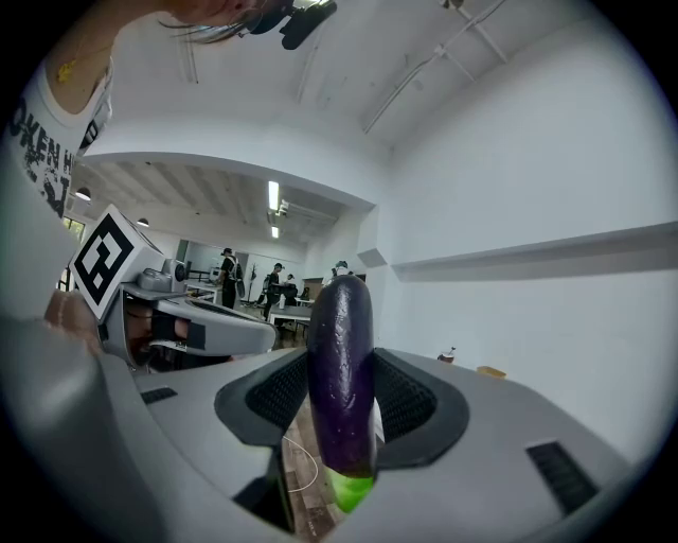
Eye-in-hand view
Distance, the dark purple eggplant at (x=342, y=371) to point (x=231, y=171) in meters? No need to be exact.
About 2.1 m, straight-line.
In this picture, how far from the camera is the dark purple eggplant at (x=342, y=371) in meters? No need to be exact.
It's roughly 0.1 m from the lens.
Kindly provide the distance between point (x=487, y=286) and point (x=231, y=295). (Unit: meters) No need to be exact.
About 4.8 m, straight-line.
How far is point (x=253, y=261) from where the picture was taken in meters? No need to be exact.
Depth: 5.7 m.
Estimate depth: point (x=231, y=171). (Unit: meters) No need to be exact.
Estimated at 1.4 m.
